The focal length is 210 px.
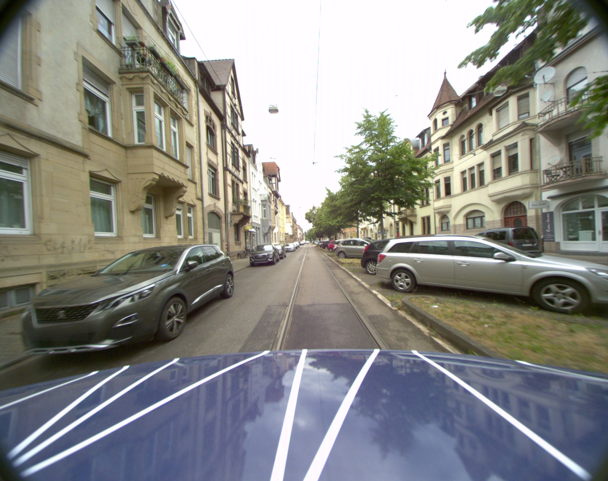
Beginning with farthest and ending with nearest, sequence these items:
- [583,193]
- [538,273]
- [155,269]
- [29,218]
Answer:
[583,193] → [29,218] → [155,269] → [538,273]

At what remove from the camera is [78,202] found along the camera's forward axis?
21.3 ft

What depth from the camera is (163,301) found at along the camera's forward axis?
3.44 metres

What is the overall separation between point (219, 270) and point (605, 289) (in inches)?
295

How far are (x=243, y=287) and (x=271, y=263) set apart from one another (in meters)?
6.58

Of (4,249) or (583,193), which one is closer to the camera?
(4,249)

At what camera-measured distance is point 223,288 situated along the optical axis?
6051mm

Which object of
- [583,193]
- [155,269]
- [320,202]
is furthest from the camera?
[320,202]

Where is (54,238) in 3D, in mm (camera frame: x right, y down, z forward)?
(-6828, -116, 5806)

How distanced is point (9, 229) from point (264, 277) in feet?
25.5

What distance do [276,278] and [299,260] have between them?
9.24 meters

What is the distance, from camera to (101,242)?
23.6 feet

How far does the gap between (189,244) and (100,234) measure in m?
4.65

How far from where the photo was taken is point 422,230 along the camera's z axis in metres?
28.6

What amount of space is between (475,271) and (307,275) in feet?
22.2

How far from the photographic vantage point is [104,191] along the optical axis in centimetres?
774

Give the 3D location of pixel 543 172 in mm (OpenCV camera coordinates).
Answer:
(14464, -4218, 12937)

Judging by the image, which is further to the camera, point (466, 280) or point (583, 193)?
point (583, 193)

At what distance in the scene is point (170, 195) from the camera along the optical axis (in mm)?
10141

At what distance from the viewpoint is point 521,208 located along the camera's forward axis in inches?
599

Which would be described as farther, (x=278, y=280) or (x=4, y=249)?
(x=278, y=280)

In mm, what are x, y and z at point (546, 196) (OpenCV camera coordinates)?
(15015, -2876, 13272)

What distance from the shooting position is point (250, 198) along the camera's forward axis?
26.0m
